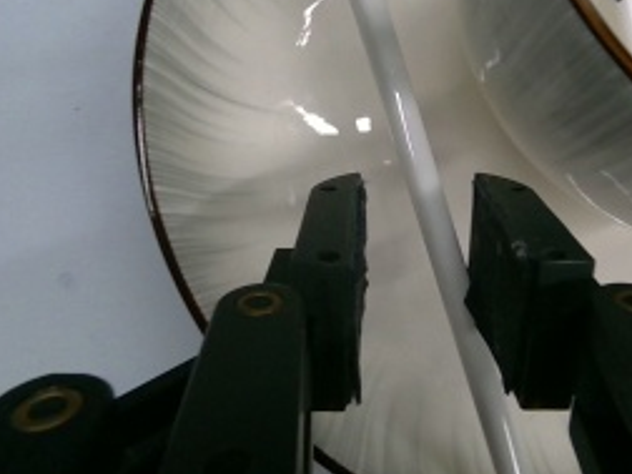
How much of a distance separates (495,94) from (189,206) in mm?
62

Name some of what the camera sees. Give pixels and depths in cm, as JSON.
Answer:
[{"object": "chopstick", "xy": [415, 156], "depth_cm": 9.8}]

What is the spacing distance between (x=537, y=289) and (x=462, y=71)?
85 mm

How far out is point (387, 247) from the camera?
0.12 meters

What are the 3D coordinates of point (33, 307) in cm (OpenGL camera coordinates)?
(-5.8, -1.5, -12.1)

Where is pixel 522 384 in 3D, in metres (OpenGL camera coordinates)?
(0.029, -0.021, -0.074)

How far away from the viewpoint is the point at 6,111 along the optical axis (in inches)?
5.10

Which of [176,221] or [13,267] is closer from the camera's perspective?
[176,221]

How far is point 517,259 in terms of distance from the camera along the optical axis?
7.4 cm

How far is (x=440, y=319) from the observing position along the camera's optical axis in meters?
0.12

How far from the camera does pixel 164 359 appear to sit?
0.396ft

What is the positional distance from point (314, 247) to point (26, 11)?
10.4 cm

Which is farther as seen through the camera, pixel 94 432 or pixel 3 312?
pixel 3 312

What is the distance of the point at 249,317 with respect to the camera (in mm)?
70

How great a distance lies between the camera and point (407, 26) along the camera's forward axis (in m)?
0.14

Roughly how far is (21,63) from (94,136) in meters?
0.02

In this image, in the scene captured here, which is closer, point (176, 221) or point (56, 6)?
point (176, 221)

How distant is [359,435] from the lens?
102 mm
